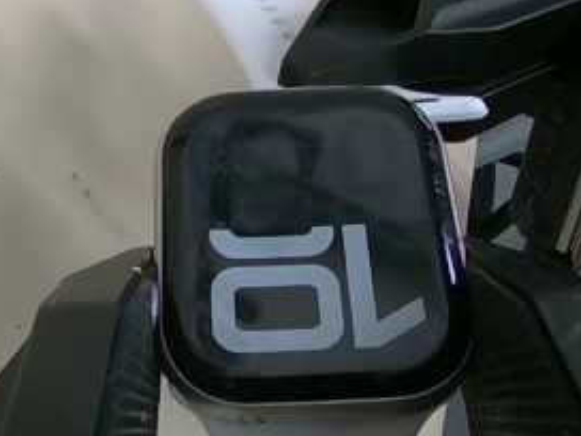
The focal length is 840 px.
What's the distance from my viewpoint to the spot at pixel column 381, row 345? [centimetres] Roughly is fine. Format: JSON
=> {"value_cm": 9}
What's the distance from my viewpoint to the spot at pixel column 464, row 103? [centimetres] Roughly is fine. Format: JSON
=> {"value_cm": 13}
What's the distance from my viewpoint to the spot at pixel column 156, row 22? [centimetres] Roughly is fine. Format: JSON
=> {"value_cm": 25}
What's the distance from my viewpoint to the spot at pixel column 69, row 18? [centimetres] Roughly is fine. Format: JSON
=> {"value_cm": 22}
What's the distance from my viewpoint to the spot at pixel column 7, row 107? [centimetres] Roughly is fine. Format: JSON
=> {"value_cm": 19}
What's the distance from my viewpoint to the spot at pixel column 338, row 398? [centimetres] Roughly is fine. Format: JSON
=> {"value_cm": 9}
